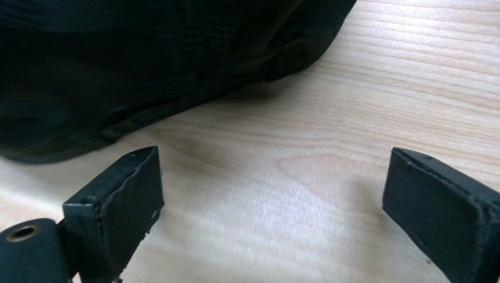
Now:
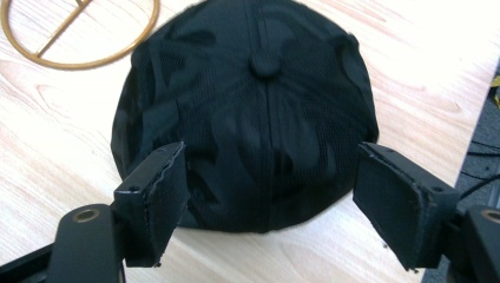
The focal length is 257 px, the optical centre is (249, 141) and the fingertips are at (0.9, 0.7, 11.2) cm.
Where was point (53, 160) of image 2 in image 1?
out of view
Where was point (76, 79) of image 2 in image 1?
out of view
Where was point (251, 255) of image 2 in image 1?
[251, 204]
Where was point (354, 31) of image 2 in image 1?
out of view
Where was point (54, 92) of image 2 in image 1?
out of view
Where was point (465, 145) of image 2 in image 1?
out of view
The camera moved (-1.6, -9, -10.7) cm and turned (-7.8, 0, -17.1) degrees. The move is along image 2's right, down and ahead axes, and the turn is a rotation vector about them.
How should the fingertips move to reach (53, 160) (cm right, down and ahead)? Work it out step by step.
Same point in image 1: out of view, so can't triangulate
Depth by eye ~ 23.3 cm
Right of the camera ~ -17.9 cm
Down from the camera ~ 1.8 cm
From the fingertips = (right, down, depth) - fingertips = (-17.9, 1.8, 23.3) - (0.9, 0.7, 11.2) = (-18.8, 1.1, 12.1) cm
Between the fingers? no
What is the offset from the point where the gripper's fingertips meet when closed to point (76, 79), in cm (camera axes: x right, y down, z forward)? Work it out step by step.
Same point in image 1: out of view, so can't triangulate
Depth by eye ~ 25.8 cm
Right of the camera ~ -17.6 cm
Down from the camera ~ -6.3 cm
From the fingertips = (right, down, depth) - fingertips = (-17.6, -6.3, 25.8) - (0.9, 0.7, 11.2) = (-18.5, -7.0, 14.6) cm
Between the fingers? no
